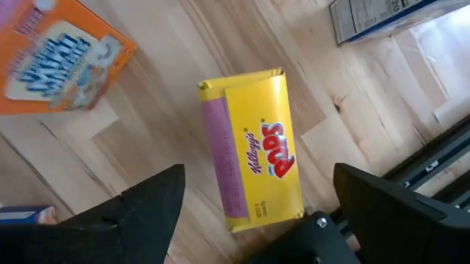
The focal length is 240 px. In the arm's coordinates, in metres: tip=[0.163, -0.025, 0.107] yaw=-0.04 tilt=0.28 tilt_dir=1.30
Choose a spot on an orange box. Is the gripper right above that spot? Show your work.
Orange box: at (66, 54)
Going straight down, the gripper lands at: (263, 172)
Gap right in the picture ~ -0.110 m
Gap up in the picture ~ 0.061 m
Picture right, in the arm's axes = (cos(yaw), sin(yaw)) = (cos(-0.04), sin(-0.04)) = (0.999, -0.040)
Picture up, in the arm's axes = (-sin(yaw), cos(yaw)) = (0.040, 0.999)
Move = gap right * picture right + gap up * picture up = -0.110 * (0.999, -0.040) + 0.061 * (0.040, 0.999) = (-0.107, 0.065) m
Goal = tip + move = (0.163, -0.025) + (-0.107, 0.065) = (0.056, 0.040) m
Distance to move = sqrt((-0.107)**2 + 0.065**2) = 0.125 m
Lined up (within 0.02 m)? 0.125 >= 0.02, so no
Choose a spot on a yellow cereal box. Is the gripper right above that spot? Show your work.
Yellow cereal box: at (245, 100)
Going straight down, the gripper lands at: (263, 172)
Gap right in the picture ~ -0.009 m
Gap up in the picture ~ 0.033 m
Picture right, in the arm's axes = (cos(yaw), sin(yaw)) = (cos(-0.04), sin(-0.04)) = (0.999, -0.040)
Picture up, in the arm's axes = (-sin(yaw), cos(yaw)) = (0.040, 0.999)
Move = gap right * picture right + gap up * picture up = -0.009 * (0.999, -0.040) + 0.033 * (0.040, 0.999) = (-0.008, 0.033) m
Goal = tip + move = (0.163, -0.025) + (-0.008, 0.033) = (0.155, 0.008) m
Distance to move = sqrt((-0.008)**2 + 0.033**2) = 0.034 m
Lined up (within 0.02 m)? 0.034 >= 0.02, so no
